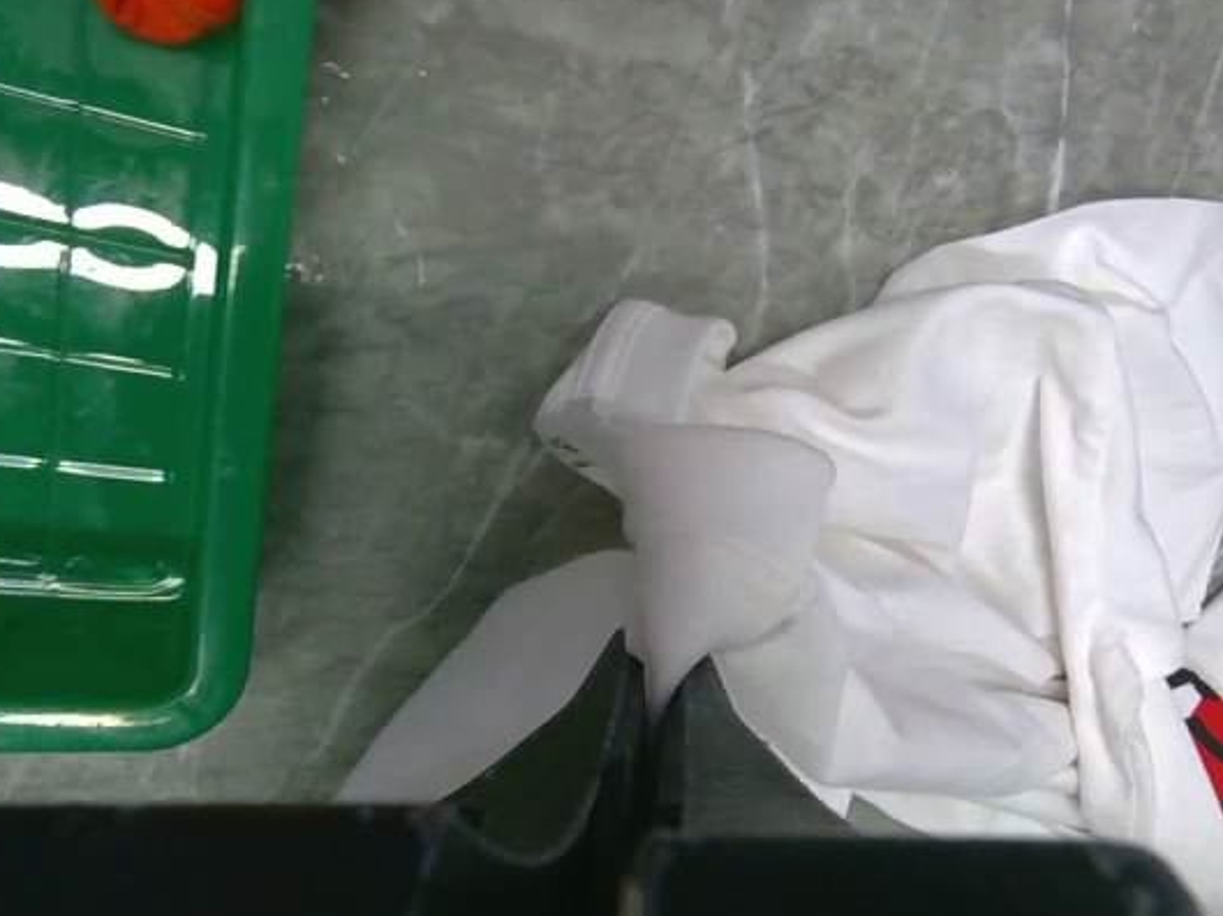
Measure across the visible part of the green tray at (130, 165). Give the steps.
Physical size ≈ 16.1 cm
Edges: (141, 45), (141, 748)
Apparent size = 748 − 45 = 703 px
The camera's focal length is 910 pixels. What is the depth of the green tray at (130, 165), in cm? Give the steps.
Depth = focal length × physical size / apparent size = 910 × 16.1 / 703 = 20.8 cm
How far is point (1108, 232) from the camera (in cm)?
33.5
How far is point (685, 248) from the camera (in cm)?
27.8
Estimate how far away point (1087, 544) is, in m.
0.329
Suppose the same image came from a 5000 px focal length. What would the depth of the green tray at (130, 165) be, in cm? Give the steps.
Depth = focal length × physical size / apparent size = 5000 × 16.1 / 703 = 114.5 cm
